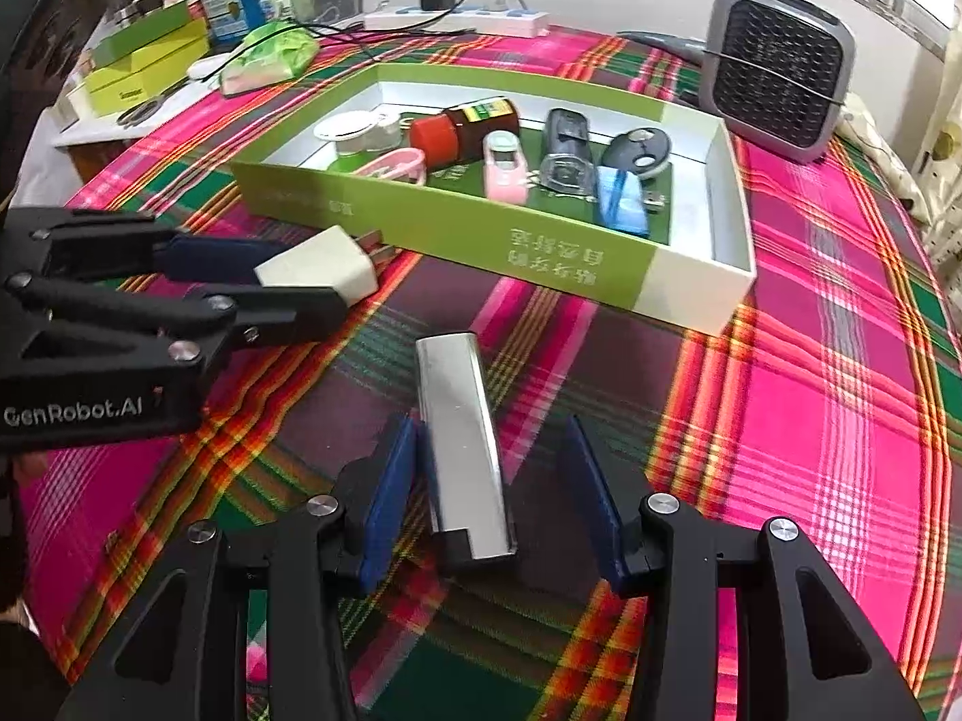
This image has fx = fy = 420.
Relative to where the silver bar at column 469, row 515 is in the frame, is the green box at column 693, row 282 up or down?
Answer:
up
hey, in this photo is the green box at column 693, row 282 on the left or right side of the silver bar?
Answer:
right
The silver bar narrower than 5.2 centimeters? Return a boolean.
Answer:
true
